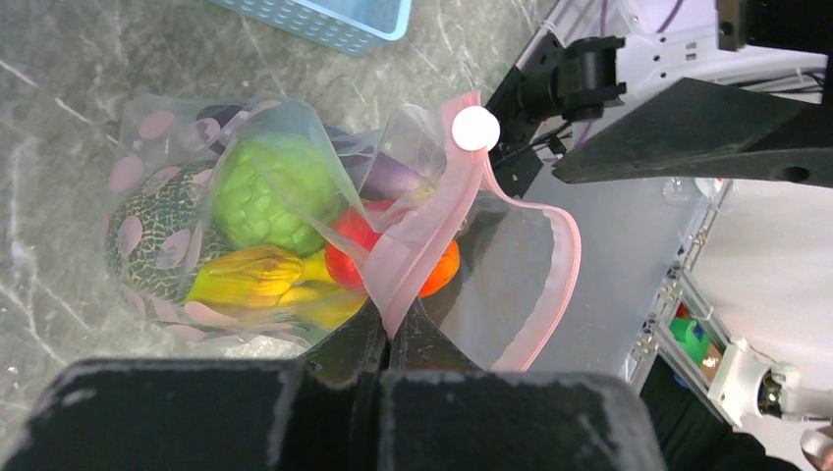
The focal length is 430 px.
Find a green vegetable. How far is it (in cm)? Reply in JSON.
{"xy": [276, 185], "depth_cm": 21.9}
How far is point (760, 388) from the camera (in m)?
0.84
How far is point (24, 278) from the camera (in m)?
0.34
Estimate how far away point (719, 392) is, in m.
0.86
